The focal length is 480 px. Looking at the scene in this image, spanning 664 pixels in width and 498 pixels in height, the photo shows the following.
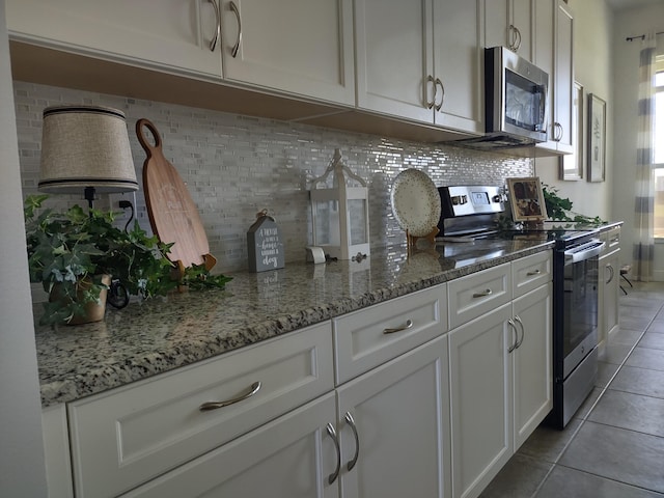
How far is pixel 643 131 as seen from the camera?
5.51 metres

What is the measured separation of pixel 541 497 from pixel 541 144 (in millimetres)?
2061

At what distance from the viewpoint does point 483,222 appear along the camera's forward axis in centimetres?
274

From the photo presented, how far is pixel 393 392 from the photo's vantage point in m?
1.20

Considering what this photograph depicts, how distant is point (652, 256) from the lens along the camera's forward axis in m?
5.57

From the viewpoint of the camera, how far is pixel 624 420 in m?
2.28

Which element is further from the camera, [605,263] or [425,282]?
[605,263]

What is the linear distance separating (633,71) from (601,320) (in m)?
4.01

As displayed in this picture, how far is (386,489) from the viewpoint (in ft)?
3.88

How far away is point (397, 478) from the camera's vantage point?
1.22 m

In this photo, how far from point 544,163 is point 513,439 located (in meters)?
2.90

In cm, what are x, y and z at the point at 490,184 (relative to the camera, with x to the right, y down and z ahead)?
(105, -43, 316)

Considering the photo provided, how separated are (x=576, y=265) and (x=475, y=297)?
1061 millimetres

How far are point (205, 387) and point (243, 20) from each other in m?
0.90

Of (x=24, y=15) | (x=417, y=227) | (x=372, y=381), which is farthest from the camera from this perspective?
(x=417, y=227)

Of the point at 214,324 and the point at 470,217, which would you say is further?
the point at 470,217

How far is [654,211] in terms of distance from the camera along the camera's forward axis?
18.3 ft

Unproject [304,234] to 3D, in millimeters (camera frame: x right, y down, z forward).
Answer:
(-107, -55, 1858)

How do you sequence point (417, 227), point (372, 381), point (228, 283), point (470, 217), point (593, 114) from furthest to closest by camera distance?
point (593, 114), point (470, 217), point (417, 227), point (228, 283), point (372, 381)

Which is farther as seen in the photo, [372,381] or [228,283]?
[228,283]

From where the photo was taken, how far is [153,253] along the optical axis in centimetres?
97

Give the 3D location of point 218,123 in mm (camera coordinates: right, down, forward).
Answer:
(-365, -402, 1528)

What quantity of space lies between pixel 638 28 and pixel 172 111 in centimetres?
611
